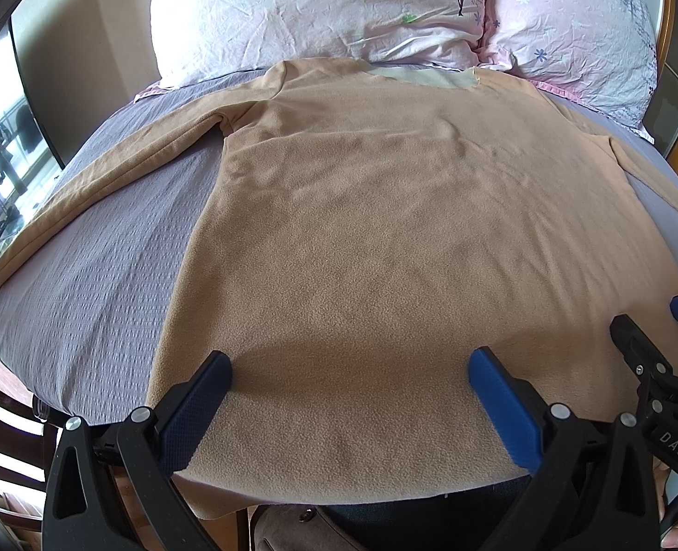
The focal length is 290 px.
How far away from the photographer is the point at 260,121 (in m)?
0.20

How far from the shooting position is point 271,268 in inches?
5.35

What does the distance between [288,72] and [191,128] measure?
5.98 inches

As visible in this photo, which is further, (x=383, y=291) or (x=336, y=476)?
(x=383, y=291)

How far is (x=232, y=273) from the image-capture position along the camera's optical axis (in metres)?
0.13

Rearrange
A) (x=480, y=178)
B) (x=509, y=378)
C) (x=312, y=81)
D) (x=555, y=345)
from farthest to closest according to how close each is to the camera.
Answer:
1. (x=312, y=81)
2. (x=480, y=178)
3. (x=555, y=345)
4. (x=509, y=378)

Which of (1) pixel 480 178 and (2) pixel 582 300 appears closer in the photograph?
(2) pixel 582 300

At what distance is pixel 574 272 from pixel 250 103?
0.27m

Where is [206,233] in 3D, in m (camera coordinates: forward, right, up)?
(0.145, -0.073, 0.023)

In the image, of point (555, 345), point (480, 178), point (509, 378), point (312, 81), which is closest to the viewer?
point (509, 378)

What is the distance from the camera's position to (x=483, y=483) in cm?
8.1

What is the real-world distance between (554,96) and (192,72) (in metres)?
0.60

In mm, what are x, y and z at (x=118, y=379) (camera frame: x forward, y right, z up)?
(108, -114, -54)

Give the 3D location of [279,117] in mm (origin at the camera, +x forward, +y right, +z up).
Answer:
(203, -49, 127)

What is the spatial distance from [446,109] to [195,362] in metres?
0.28

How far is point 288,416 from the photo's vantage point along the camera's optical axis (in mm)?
101

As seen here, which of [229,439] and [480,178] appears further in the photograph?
[480,178]

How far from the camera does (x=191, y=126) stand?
0.19 metres

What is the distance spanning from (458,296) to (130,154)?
0.32 m

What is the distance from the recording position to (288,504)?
0.09m

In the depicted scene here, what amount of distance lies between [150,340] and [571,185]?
1.012 feet

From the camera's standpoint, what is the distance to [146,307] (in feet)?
0.43

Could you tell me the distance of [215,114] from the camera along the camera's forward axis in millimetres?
193
